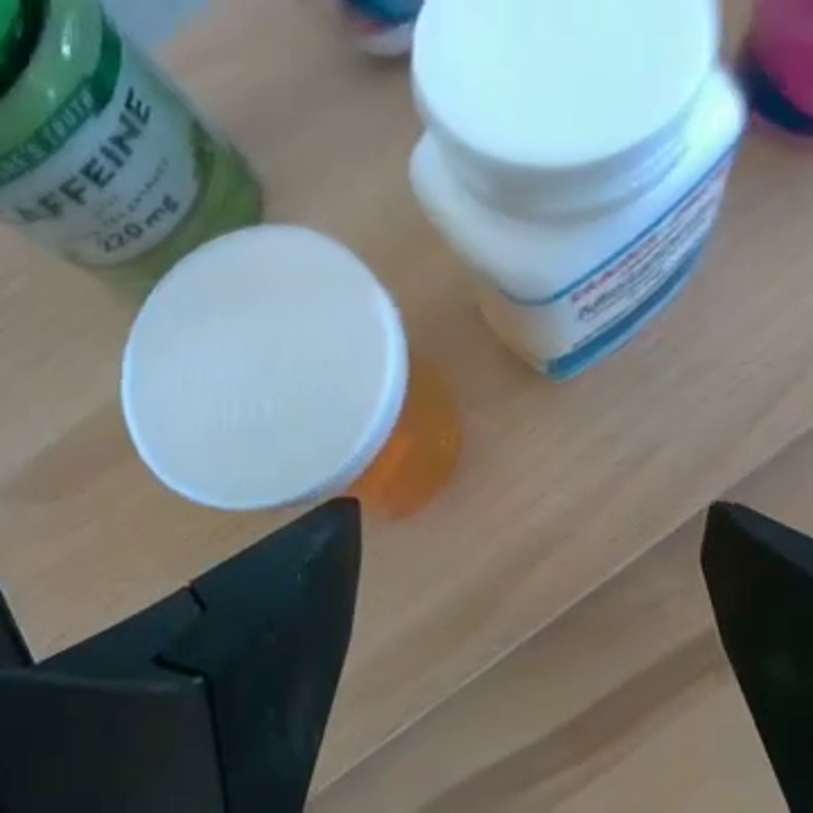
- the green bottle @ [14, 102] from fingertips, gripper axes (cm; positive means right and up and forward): -8, 6, 3
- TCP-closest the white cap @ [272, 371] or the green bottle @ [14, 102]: white cap
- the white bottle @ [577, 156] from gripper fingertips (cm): 5
